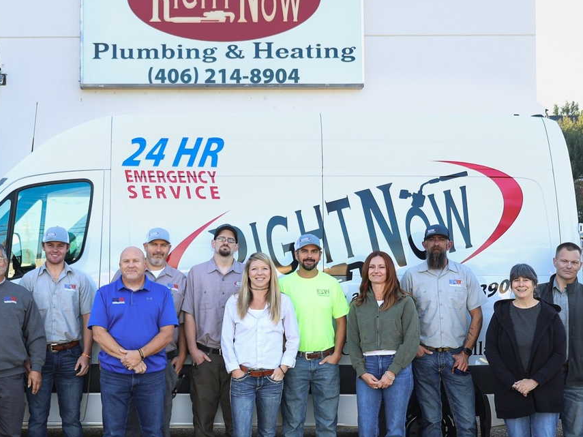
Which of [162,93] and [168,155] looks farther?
[162,93]

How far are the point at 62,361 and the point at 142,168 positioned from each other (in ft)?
5.40

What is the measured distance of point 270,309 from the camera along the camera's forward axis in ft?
19.6

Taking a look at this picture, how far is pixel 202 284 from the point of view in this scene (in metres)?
6.35

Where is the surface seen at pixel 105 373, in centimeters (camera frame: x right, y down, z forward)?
(-130, 108, 597)

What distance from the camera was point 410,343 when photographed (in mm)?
6096

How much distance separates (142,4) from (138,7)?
7 centimetres

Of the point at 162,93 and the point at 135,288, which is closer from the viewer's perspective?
the point at 135,288

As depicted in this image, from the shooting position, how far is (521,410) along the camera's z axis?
6.03 meters

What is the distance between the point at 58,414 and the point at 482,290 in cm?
344

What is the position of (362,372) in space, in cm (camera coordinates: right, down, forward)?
(49, 108, 616)

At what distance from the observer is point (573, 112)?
6928 centimetres

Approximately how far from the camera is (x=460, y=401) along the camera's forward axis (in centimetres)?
636

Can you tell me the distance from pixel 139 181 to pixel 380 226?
6.34 feet

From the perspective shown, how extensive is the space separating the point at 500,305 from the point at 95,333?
2820 mm

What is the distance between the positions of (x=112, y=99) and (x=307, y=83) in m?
2.94

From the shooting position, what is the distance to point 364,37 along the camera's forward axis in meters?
13.0

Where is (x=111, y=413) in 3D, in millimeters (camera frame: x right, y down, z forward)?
(-1250, 1355, 5965)

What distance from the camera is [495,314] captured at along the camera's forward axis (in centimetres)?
616

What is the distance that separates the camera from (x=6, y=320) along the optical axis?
5.91 metres

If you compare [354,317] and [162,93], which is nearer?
[354,317]
